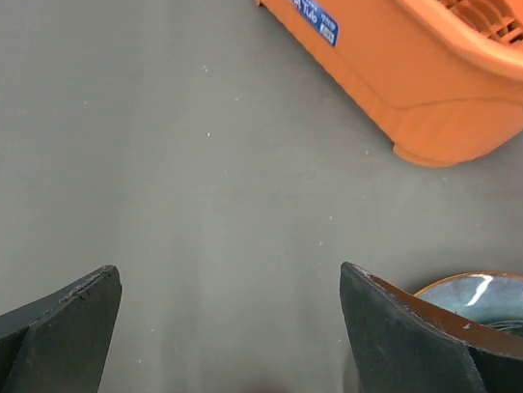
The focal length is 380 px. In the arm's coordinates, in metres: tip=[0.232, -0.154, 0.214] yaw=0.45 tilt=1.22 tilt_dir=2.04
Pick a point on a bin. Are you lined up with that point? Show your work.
Bin: pixel (434, 64)
Going straight down, the gripper lands at: (240, 322)
Error right in the picture ≈ 0.138 m
Error up in the picture ≈ 0.159 m
Picture right, in the arm's axes = (cos(yaw), sin(yaw)) = (cos(0.45), sin(0.45)) = (0.900, 0.435)
Picture up, in the arm's axes = (-sin(yaw), cos(yaw)) = (-0.435, 0.900)
Move = error right × picture right + error up × picture up = 0.138 × (0.900, 0.435) + 0.159 × (-0.435, 0.900) = (0.055, 0.203) m
Goal = tip + move = (0.232, -0.154) + (0.055, 0.203) = (0.287, 0.049) m
Distance to move = √(0.055² + 0.203²) = 0.210 m
Lined up (within 0.02 m)? 0.210 ≥ 0.02, so no
